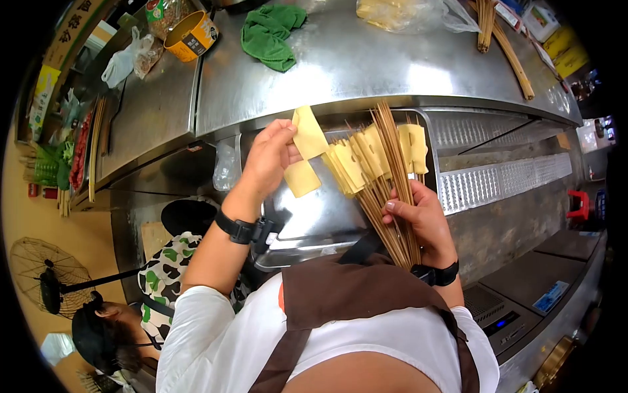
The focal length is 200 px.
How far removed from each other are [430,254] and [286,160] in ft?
0.916

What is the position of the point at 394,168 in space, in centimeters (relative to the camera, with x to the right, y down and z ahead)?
(12.1, -4.2, 28.7)

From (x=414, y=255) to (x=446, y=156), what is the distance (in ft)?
3.415

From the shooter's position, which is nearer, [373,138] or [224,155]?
[373,138]

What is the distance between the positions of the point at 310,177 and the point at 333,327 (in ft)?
0.922

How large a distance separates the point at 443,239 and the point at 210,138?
1.645 ft

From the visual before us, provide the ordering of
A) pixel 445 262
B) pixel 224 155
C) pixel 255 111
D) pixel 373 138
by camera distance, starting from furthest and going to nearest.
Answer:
1. pixel 224 155
2. pixel 373 138
3. pixel 255 111
4. pixel 445 262

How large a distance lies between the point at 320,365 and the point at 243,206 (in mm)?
219

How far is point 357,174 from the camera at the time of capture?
13.17 inches

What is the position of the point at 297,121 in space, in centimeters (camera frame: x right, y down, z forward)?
(-2.4, -11.2, 29.0)

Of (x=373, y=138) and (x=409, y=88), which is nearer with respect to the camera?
(x=409, y=88)

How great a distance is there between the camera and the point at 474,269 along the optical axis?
0.975 metres

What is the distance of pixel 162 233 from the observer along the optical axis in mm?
807

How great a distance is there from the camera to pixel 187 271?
0.264 meters

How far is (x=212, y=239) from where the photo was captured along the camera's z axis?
0.884 ft

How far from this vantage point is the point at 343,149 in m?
0.342

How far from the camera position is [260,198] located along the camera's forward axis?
0.284 m

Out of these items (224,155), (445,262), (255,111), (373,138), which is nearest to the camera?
(445,262)

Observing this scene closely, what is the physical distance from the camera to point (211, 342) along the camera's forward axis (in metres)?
0.151

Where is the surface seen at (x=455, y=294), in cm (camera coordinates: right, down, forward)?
(25.9, 17.7, 27.0)

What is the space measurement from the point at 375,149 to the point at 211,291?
354mm

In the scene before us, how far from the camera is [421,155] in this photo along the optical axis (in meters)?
0.327

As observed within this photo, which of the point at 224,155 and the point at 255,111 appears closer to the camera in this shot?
the point at 255,111
